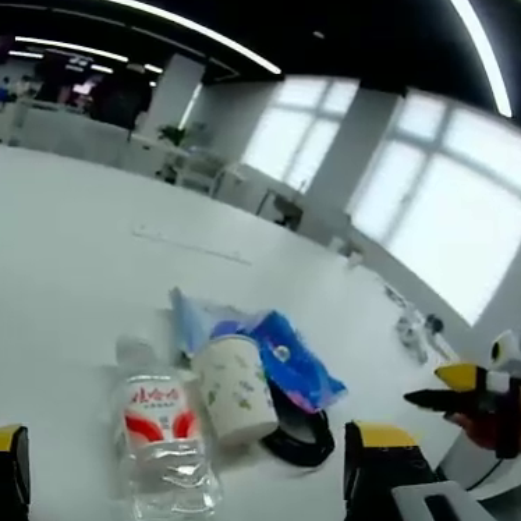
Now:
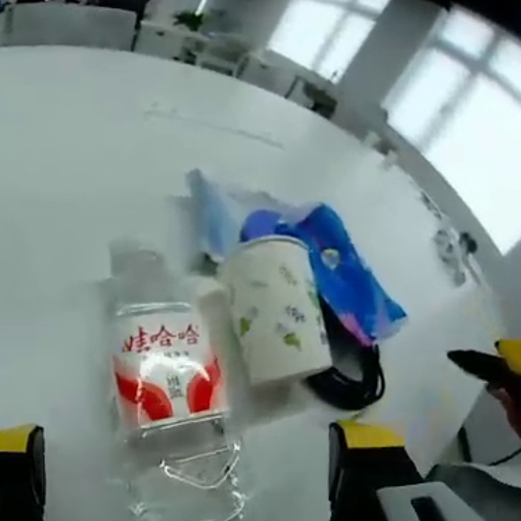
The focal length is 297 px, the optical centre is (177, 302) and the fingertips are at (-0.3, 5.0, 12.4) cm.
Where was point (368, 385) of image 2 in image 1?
[319, 445]
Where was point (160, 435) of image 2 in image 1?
[154, 463]
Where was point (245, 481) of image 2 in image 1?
[219, 509]
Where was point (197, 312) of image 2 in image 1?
[178, 384]
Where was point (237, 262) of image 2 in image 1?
[205, 354]
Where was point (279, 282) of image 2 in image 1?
[234, 365]
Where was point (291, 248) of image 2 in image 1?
[243, 343]
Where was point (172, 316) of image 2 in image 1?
[161, 383]
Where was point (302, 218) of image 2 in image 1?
[258, 323]
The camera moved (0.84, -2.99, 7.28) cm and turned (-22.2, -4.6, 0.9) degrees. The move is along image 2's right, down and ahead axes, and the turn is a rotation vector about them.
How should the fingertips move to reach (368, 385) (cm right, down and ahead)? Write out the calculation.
Same point in image 1: (319, 445)
Lens distortion: too large to triangulate
Depth by eye ≈ 21.1 cm
Right of the camera ≈ 16.5 cm
Down from the camera ≈ 7.1 cm
Offset = (right, down, depth) - fingertips = (16.5, 7.1, 21.1) - (-0.3, 5.0, 12.4) = (16.8, 2.1, 8.7) cm
Between the fingers? no
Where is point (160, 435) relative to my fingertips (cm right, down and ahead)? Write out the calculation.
Same point in image 1: (154, 463)
Lens distortion: too large to triangulate
Depth by eye ≈ 15.3 cm
Right of the camera ≈ -1.0 cm
Down from the camera ≈ 7.4 cm
Offset = (right, down, depth) - fingertips = (-1.0, 7.4, 15.3) - (-0.3, 5.0, 12.4) = (-0.7, 2.4, 2.9) cm
Between the fingers? no
